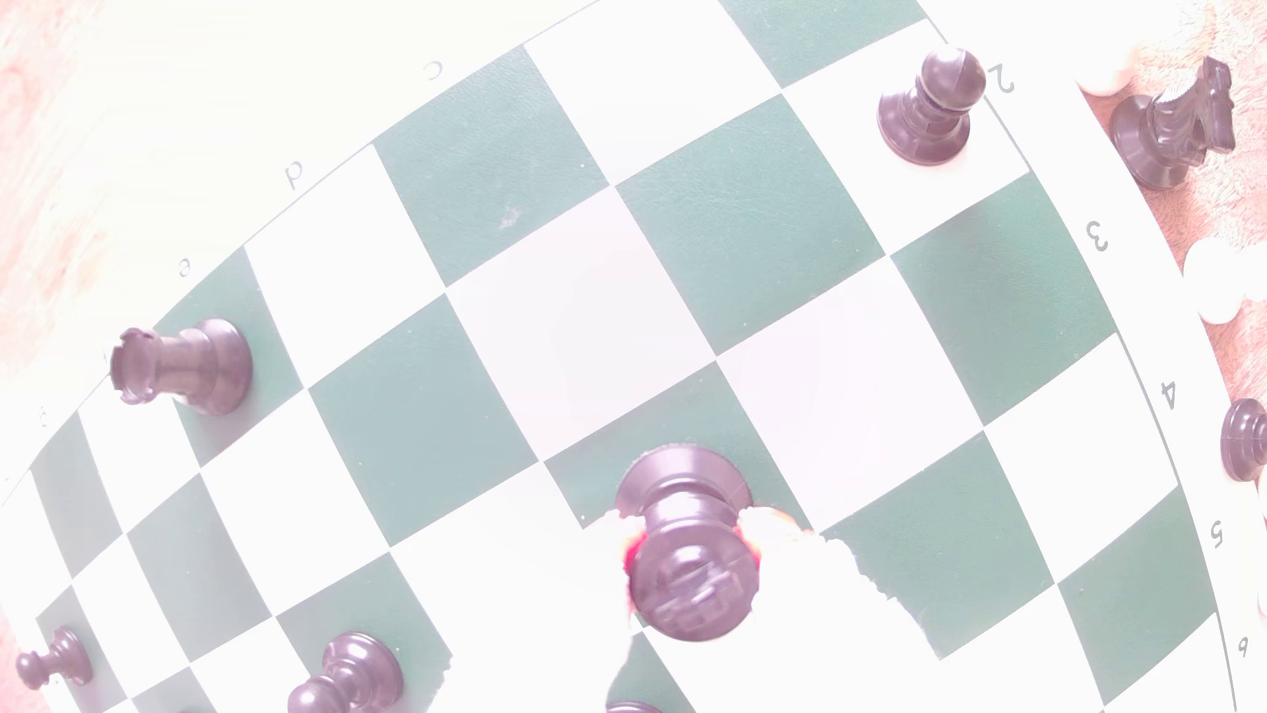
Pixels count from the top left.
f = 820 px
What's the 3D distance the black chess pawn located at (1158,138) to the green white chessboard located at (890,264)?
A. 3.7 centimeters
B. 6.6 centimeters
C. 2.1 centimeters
B
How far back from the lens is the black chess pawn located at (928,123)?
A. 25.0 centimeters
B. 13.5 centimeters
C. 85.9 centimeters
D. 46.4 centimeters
B
